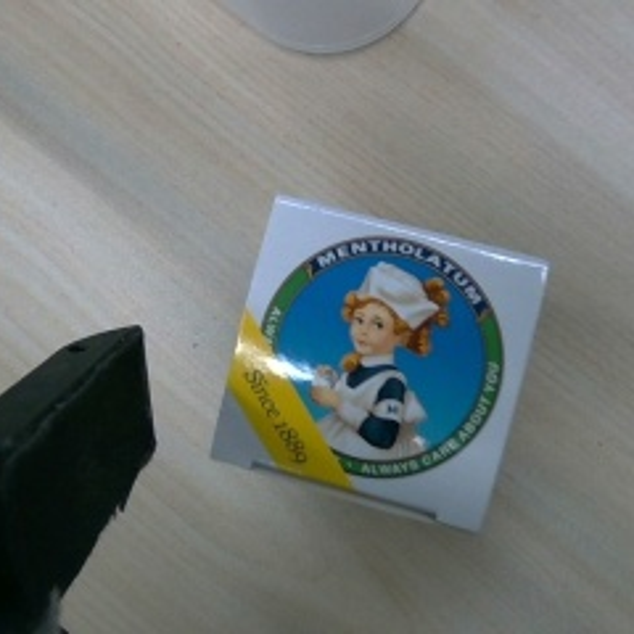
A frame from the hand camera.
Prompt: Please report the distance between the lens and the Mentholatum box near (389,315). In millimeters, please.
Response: 90 mm.

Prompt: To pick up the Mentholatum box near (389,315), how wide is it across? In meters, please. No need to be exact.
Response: Approximately 0.04 m.

